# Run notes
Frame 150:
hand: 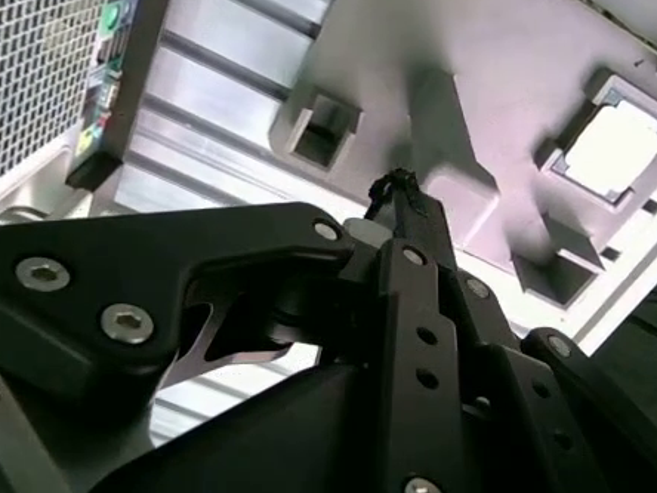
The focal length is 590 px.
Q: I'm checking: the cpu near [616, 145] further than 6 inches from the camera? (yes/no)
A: Yes.
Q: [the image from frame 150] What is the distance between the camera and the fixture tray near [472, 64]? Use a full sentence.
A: In camera coordinates, the fixture tray near [472, 64] has a depth of 12.4 inches.
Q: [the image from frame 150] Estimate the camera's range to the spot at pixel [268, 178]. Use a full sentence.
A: In camera coordinates, the spot at pixel [268, 178] has a depth of 14.6 inches.
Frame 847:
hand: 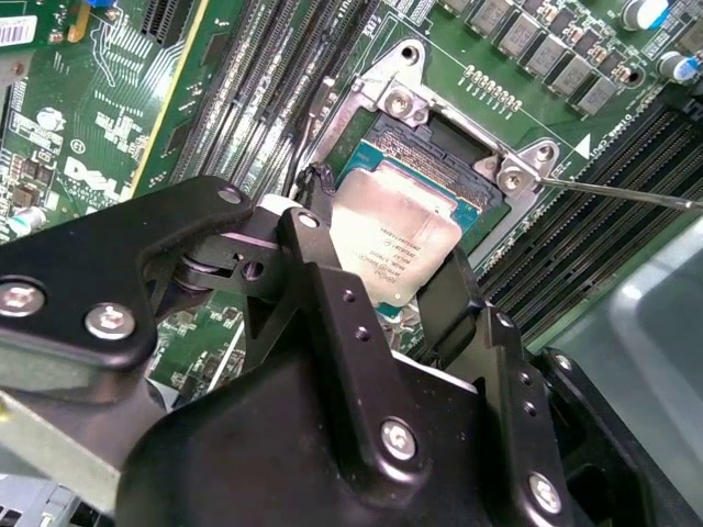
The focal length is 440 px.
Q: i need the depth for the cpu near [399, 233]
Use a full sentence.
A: From the viewpoint of this photo, the cpu near [399, 233] is 5.7 inches away.
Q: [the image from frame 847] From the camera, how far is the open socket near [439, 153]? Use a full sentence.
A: The open socket near [439, 153] is at a depth of 5.8 inches.
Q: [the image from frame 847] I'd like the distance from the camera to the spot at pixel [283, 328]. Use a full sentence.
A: The distance between the lens and the spot at pixel [283, 328] is 3.6 inches.
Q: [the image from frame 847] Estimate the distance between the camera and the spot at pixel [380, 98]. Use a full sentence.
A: The spot at pixel [380, 98] has a depth from the camera of 5.5 inches.
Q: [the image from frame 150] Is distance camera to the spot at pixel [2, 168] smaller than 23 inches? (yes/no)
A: Yes.
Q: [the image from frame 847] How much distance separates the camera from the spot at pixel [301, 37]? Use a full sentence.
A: The spot at pixel [301, 37] is at a depth of 5.2 inches.
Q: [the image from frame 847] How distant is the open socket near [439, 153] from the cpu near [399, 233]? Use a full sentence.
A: The real-world distance between the cpu near [399, 233] and the open socket near [439, 153] is approximately 1.2 inches.
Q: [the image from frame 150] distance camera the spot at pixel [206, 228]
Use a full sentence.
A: Measured from the camera, the spot at pixel [206, 228] is 4.0 inches away.
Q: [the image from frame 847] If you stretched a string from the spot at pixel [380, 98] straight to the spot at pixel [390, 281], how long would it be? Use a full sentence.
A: Measured in 3D, the distance from the spot at pixel [380, 98] to the spot at pixel [390, 281] is 2.4 inches.
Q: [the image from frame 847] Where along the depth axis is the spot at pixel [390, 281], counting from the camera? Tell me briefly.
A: The depth of the spot at pixel [390, 281] is 6.0 inches.
